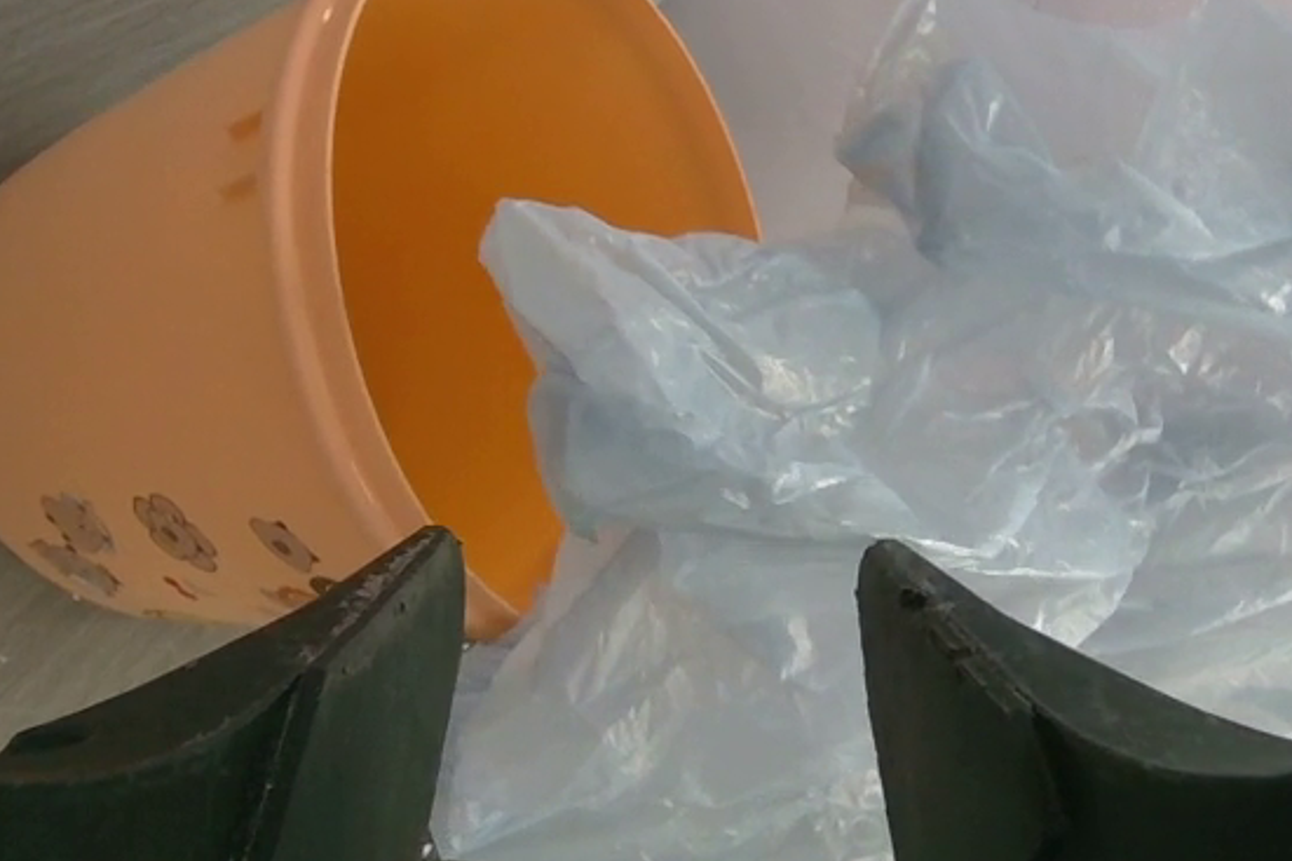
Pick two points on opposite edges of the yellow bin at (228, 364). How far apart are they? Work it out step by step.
Actual size ≈ 30.7 cm
Edges: (23, 556), (711, 100)
Size in pixels = √((711 − 23)² + (556 − 100)²) = 825 px
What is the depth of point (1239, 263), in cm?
21.6
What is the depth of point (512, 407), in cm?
46.6
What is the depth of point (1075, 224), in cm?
21.7
